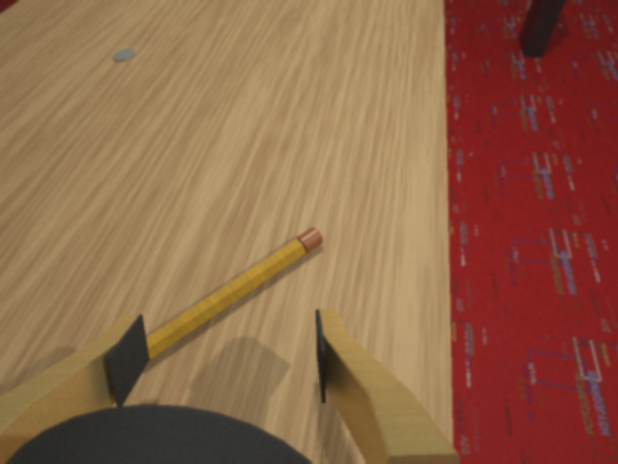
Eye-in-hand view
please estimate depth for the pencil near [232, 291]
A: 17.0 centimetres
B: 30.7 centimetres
A
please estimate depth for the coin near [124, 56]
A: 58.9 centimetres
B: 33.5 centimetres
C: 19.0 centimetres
B
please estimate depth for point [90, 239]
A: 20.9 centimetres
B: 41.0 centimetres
A
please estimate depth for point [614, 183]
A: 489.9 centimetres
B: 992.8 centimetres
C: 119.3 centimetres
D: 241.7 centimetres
C
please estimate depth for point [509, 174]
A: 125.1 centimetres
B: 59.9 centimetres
A
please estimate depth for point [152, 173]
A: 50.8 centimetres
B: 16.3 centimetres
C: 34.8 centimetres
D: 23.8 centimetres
D
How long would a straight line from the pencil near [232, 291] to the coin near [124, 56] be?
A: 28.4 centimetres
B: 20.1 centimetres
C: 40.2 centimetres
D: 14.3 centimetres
A
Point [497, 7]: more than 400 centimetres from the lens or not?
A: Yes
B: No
B
